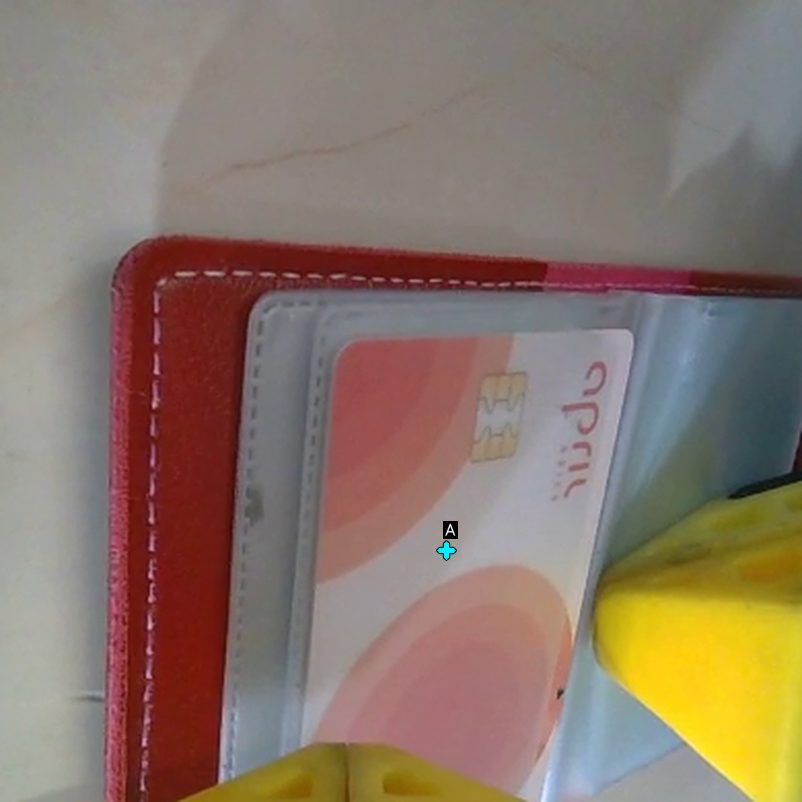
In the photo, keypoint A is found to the right of the gripper.
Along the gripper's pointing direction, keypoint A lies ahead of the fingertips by 1 inch.
